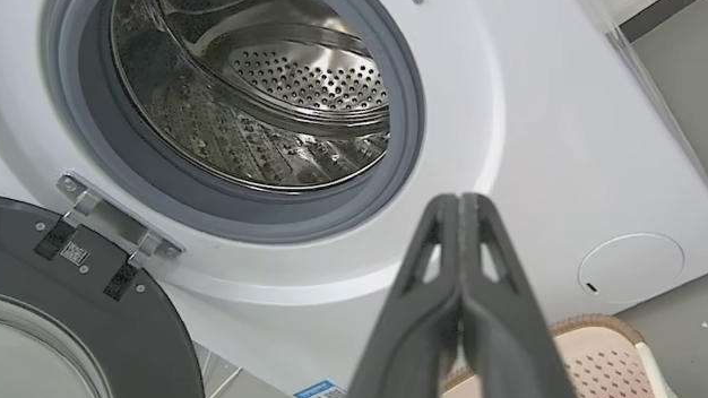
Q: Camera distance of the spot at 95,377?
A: 59 cm
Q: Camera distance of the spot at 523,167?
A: 51 cm
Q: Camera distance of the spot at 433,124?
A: 51 cm
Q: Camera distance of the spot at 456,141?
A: 52 cm
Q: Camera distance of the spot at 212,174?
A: 69 cm
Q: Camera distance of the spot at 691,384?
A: 54 cm
